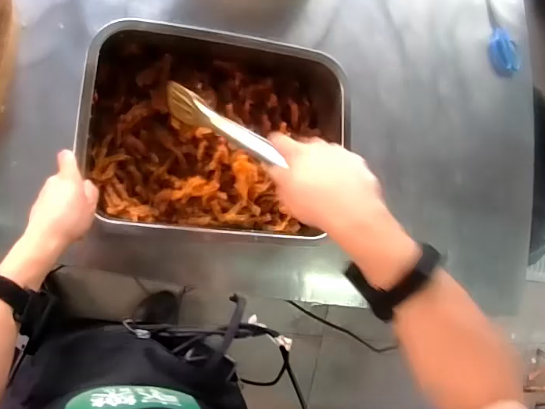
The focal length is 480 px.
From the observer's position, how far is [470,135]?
903 millimetres

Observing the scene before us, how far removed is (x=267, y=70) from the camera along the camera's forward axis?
67.3cm

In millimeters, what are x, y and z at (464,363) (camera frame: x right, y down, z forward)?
(166, 132, 367)

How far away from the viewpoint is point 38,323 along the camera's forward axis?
17.03 inches

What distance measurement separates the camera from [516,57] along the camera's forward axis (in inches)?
38.90

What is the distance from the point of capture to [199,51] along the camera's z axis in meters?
0.628

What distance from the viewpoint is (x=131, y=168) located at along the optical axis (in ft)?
2.000

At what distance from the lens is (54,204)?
0.455 metres

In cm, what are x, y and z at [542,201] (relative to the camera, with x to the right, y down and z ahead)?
(86.6, 0.4, 135.6)

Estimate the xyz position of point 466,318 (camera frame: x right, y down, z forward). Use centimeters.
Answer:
(16.4, 9.4, 36.9)

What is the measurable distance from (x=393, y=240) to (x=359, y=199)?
46 mm

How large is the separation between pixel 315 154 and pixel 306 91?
0.293 m

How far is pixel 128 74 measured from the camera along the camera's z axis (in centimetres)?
58.8

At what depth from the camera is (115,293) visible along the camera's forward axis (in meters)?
1.373
